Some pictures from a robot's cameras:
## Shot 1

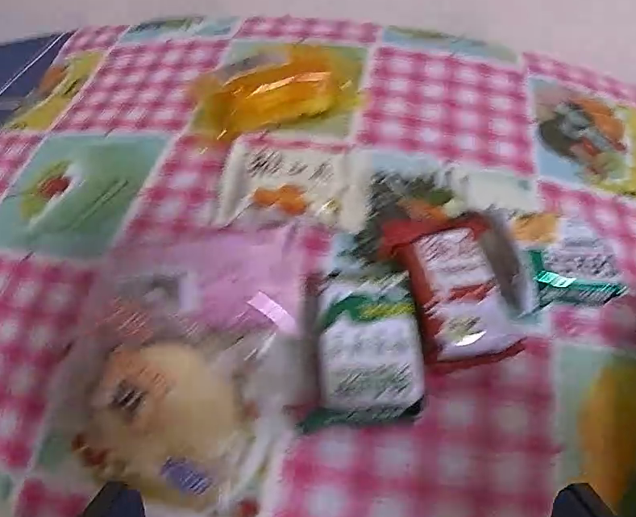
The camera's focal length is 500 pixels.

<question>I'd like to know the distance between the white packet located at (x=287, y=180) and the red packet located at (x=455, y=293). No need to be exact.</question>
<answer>12 cm</answer>
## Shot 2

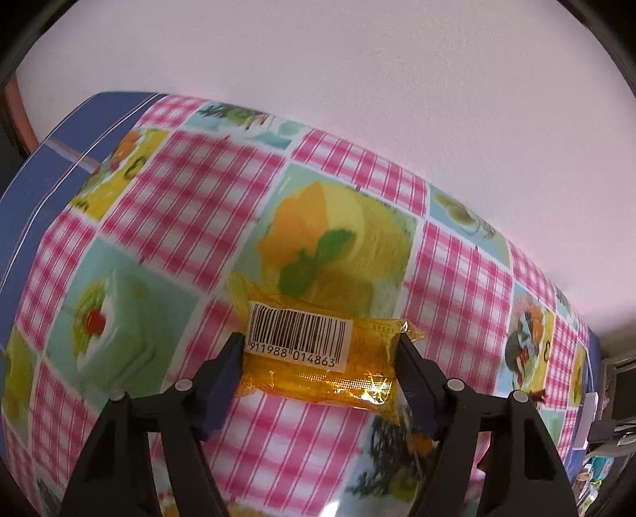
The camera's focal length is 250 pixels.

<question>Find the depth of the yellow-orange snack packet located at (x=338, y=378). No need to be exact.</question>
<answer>9 cm</answer>
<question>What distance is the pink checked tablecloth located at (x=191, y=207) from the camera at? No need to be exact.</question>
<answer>16 cm</answer>
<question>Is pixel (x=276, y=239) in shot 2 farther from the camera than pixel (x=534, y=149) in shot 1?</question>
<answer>no</answer>
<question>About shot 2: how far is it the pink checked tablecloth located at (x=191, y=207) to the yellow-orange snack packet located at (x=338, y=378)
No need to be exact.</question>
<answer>16 cm</answer>
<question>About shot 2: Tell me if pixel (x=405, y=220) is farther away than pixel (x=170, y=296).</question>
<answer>yes</answer>
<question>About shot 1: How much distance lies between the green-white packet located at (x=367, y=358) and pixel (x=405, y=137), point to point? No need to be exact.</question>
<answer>19 cm</answer>
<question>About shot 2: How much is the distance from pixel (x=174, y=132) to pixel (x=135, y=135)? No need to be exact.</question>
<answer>6 cm</answer>
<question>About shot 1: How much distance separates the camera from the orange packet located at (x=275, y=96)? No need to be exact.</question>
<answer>31 cm</answer>
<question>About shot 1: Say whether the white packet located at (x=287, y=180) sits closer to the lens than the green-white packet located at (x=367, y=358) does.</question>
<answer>no</answer>
